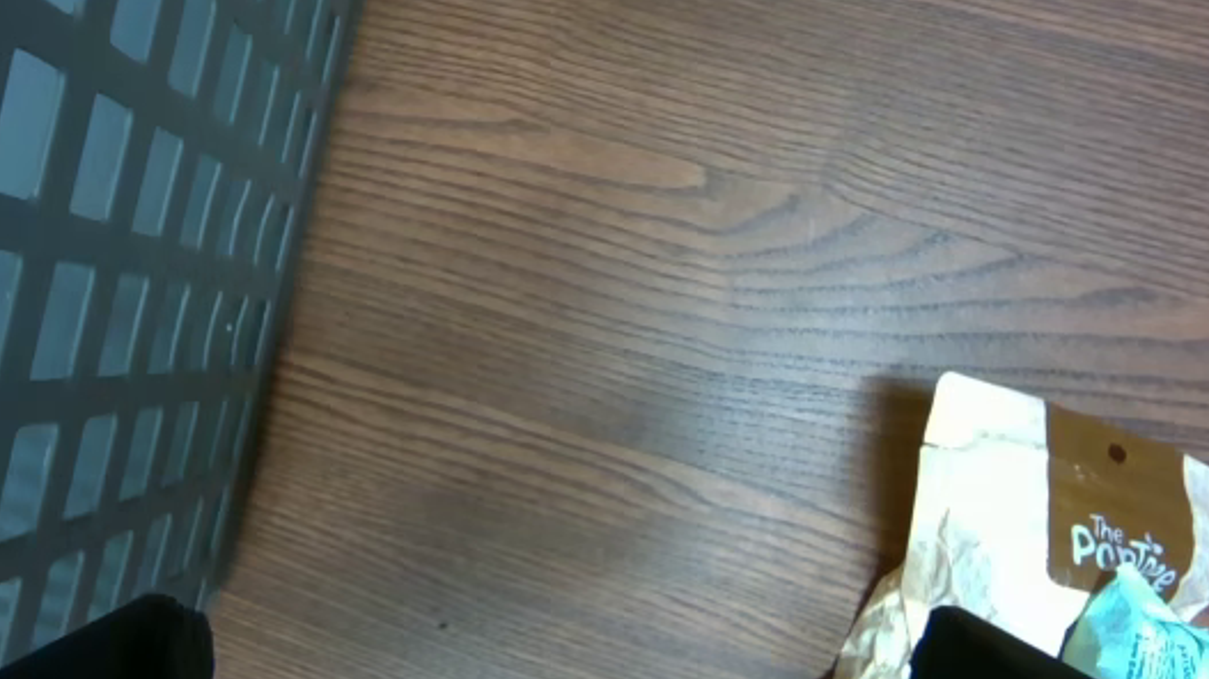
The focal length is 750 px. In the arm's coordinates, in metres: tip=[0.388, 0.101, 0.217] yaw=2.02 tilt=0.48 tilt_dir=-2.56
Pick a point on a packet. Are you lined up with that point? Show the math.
Packet: pixel (1159, 659)
Where the gripper would land: (586, 464)
Error right in the image ≈ 0.185 m
Error up in the image ≈ -0.054 m
Image right, in the arm's axes = (cos(yaw), sin(yaw)) = (cos(2.02), sin(2.02)) = (-0.434, 0.901)
Image up, in the arm's axes = (-sin(yaw), cos(yaw)) = (-0.901, -0.434)
Move = error right × image right + error up × image up = 0.185 × (-0.434, 0.901) + (-0.054) × (-0.901, -0.434) = (-0.032, 0.190) m
Goal = tip + move = (0.388, 0.101) + (-0.032, 0.190) = (0.356, 0.291) m
Distance to move = √((-0.032)² + 0.190²) = 0.193 m
Lined up (within 0.02 m)? 0.193 ≥ 0.02, so no
